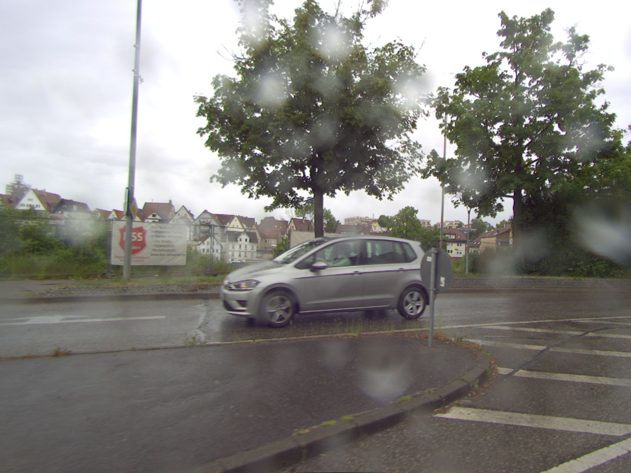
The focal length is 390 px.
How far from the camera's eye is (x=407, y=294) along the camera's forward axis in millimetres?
7420

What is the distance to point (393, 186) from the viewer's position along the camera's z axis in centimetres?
1183

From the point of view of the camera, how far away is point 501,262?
15.9 m

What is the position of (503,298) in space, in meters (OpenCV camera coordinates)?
(4.96, 1.58, 9.90)

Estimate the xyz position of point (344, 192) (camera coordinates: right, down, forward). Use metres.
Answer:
(1.00, -1.46, 13.26)

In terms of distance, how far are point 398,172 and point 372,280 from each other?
533 centimetres

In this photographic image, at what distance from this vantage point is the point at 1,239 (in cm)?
1487

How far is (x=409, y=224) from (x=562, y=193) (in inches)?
2379

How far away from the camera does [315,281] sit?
684 cm

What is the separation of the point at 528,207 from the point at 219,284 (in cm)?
1335

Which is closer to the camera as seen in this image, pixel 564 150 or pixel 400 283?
pixel 400 283

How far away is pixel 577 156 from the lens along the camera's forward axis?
14.1 m

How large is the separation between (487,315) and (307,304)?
12.7 ft

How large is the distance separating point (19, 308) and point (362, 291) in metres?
6.58

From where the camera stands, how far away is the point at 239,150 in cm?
1120

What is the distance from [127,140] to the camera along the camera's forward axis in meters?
10.0

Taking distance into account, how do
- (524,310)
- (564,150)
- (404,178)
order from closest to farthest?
(524,310), (404,178), (564,150)

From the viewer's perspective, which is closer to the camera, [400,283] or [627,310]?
[400,283]

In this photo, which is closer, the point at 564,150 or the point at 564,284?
the point at 564,284

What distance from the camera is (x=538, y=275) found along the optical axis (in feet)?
44.0

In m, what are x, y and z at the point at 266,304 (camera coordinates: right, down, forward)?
(-0.85, 1.14, 6.89)

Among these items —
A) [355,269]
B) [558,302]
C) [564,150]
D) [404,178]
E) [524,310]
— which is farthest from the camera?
[564,150]

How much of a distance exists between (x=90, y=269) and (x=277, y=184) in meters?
7.32
